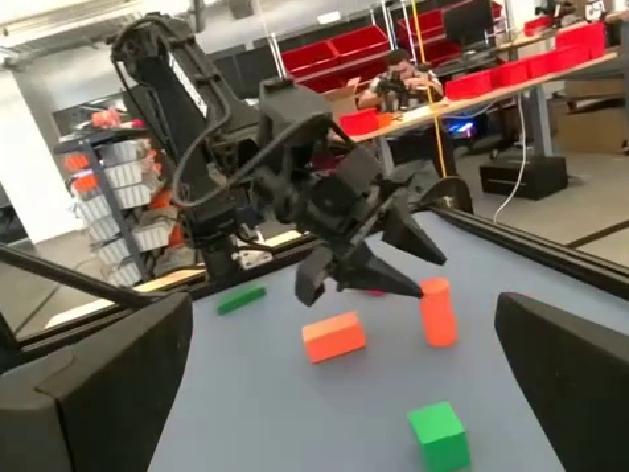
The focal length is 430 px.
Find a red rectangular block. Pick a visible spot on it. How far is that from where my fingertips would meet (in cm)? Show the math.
Where the fingertips would meet: at (345, 308), depth ≈ 10.9 cm
Red rectangular block: at (334, 337), depth ≈ 43.2 cm
Ahead = object depth - fingertip depth = 43.2 - 10.9 = 32.3 cm
Right of the fingertips ≈ 2.1 cm
Down from the fingertips ≈ 8.5 cm
Distance = √(ahead² + right² + down²) = √(32.3² + 2.1² + 8.5²) = 33.5 cm
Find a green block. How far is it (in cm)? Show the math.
Location: (438, 427)
Edge pixels: (420, 445), (464, 430)
Size in the image = √((464 - 420)² + (445 - 430)²) = 46 px
Physical size ≈ 3.0 cm
Distance from the camera = focal length · physical size / size in the image = 430 · 3.0 / 46 = 28.0 cm
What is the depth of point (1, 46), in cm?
400.8
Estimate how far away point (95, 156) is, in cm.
240.1
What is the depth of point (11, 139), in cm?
426.9
